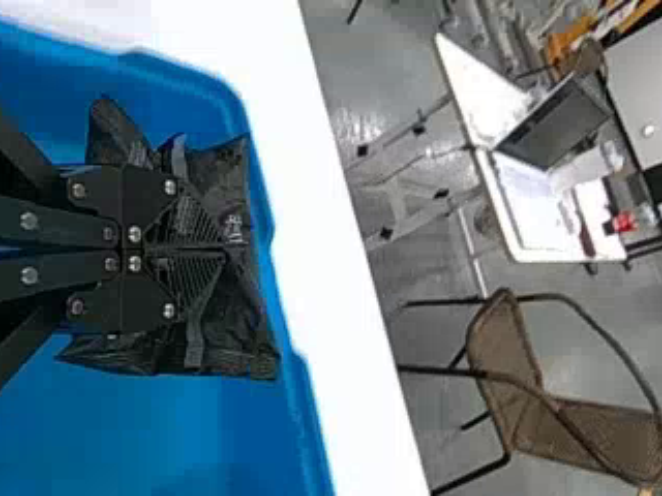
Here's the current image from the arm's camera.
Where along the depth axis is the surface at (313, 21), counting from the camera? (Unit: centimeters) 208.1 centimeters
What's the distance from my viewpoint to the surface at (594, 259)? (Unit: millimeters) 1392 millimeters
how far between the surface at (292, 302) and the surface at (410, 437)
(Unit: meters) 0.187 meters
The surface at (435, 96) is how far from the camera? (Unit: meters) 2.770 meters
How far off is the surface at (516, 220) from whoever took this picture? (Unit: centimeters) 98.4 centimeters
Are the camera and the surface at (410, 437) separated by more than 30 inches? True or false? False
